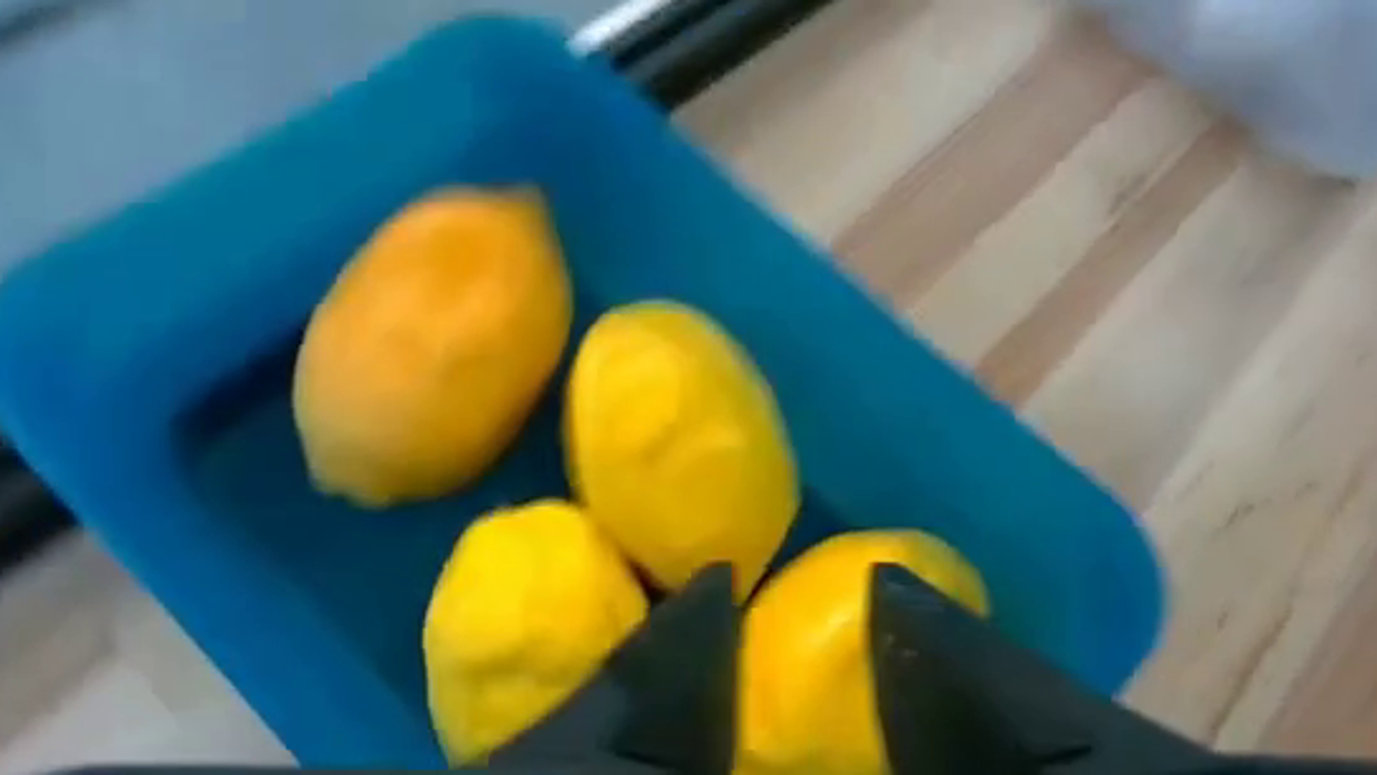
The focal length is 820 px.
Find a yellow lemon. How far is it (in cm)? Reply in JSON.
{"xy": [436, 338], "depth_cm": 16.3}
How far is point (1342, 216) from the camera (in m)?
0.276
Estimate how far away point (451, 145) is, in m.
0.184
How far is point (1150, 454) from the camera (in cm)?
23.1
